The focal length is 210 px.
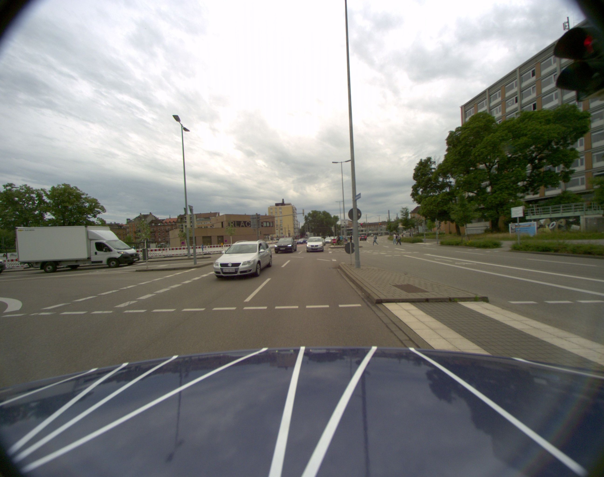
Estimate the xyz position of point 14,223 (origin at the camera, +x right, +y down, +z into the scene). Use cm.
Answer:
(-7296, -451, 5356)

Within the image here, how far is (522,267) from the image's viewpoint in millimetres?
10246

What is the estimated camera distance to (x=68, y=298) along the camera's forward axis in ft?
23.6

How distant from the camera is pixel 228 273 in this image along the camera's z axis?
26.0 feet

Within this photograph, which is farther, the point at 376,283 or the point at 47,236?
the point at 47,236

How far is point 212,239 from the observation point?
44.1 meters

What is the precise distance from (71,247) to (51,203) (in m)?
75.6

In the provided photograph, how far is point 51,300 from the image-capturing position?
721 cm

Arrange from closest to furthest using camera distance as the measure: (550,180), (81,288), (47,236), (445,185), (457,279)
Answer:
(457,279), (81,288), (47,236), (550,180), (445,185)

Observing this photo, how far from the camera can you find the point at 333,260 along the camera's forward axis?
1575cm

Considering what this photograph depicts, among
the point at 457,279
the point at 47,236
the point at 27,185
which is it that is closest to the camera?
the point at 457,279

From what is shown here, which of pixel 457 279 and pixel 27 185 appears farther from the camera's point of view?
pixel 27 185

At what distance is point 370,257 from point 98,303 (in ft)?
52.3

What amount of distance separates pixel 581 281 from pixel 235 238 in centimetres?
4699

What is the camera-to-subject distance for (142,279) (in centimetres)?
1051

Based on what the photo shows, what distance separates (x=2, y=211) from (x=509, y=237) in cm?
10190

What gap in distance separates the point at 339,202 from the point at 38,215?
82634 millimetres

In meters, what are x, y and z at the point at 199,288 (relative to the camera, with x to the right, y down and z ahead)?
(-3.72, 1.72, 7.60)

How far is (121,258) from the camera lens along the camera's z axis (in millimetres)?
15793

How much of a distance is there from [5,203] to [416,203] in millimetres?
100864

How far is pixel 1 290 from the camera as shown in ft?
34.0

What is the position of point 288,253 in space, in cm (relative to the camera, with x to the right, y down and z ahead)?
(-154, 134, 2159)

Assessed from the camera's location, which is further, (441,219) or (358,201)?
(441,219)
